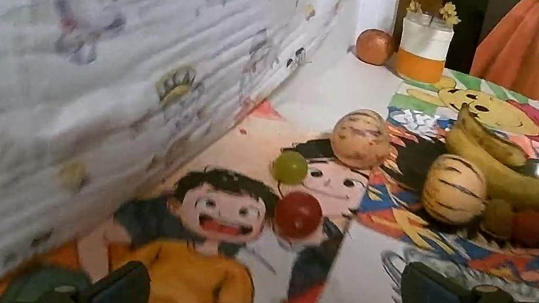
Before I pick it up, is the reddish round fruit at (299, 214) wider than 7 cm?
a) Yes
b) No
b) No
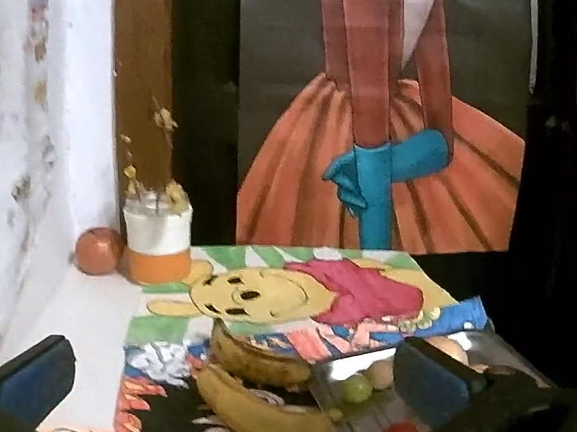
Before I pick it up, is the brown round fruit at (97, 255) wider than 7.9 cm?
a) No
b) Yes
a) No
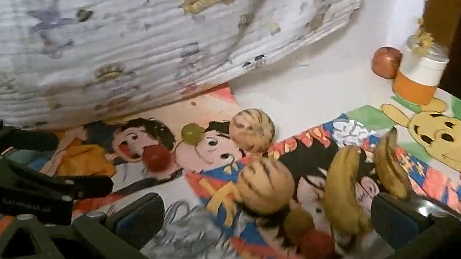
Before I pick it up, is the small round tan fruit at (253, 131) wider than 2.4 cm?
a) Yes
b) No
a) Yes
